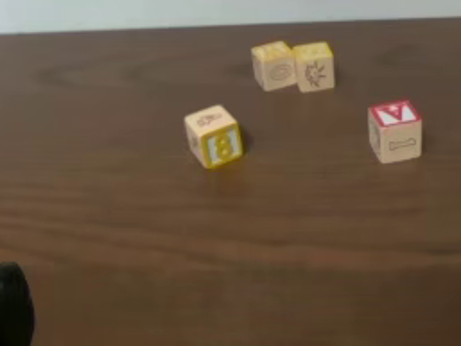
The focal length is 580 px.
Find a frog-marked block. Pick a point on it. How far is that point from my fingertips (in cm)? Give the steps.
Where the fingertips would meet: pixel (305, 311), depth ≈ 9.5 cm
Frog-marked block: pixel (210, 126), depth ≈ 39.6 cm
Forward = object depth − fingertip depth = 39.6 − 9.5 = 30.1 cm
Right of the fingertips ≈ -6.5 cm
Down from the fingertips ≈ -1.6 cm
Distance = √(forward² + right² + down²) = √(30.1² + (-6.5)² + (-1.6)²) = 30.8 cm
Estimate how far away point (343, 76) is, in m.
0.507
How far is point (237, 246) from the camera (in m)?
0.342
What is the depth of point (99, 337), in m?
0.296
